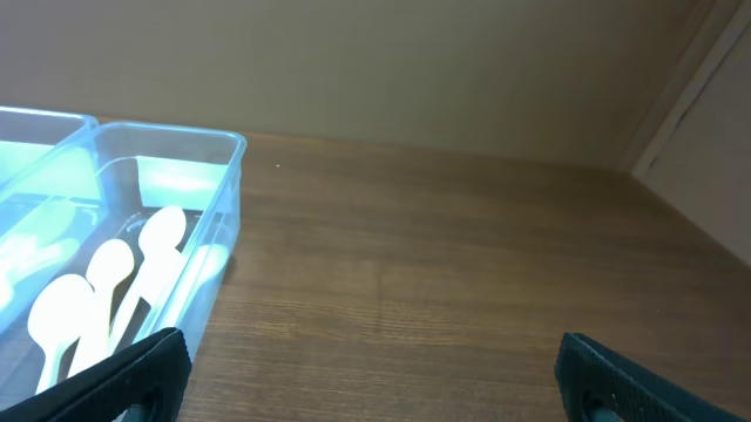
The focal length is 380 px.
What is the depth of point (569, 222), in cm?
50.8
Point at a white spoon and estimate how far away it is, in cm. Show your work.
Position in the image: (59, 315)
Edge pixels: (28, 319), (73, 342)
Span in the image = √((73 − 28)² + (342 − 319)²) = 51 px
Real span ≈ 3.7 cm
Depth = focal length × real span / span in the image = 380 × 3.7 / 51 = 27.6 cm
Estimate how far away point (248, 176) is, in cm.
48.9
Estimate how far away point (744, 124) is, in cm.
51.4
